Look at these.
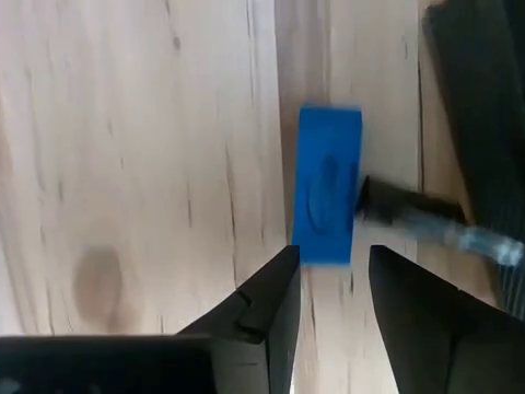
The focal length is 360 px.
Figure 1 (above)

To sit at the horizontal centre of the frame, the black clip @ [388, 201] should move left.
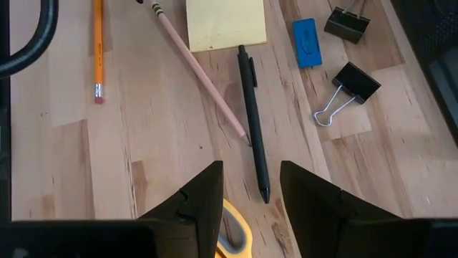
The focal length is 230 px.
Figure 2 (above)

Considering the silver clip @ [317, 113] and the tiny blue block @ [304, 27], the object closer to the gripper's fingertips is the silver clip.
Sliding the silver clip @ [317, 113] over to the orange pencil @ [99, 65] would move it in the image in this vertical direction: up.
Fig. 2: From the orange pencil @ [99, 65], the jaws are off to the right as seen in the photo.
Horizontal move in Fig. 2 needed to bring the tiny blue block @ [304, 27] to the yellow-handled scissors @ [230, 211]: left.
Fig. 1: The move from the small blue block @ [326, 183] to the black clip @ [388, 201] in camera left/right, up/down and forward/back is 2cm right, 1cm down and 0cm forward.
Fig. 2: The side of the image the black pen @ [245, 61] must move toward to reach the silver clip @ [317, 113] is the right.
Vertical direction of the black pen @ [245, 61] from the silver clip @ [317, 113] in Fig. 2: up
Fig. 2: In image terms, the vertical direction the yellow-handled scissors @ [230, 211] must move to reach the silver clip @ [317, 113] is up.
